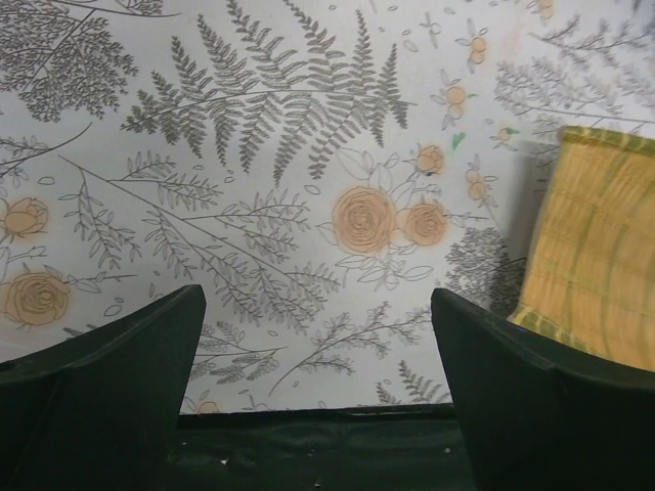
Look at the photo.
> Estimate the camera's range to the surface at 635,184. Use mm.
266 mm.
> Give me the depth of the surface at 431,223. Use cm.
25.0 cm.
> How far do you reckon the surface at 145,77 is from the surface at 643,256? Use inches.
13.7 in.
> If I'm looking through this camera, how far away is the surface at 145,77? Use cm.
20.1 cm.
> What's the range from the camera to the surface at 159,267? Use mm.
209 mm.
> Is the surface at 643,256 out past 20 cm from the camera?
Yes.
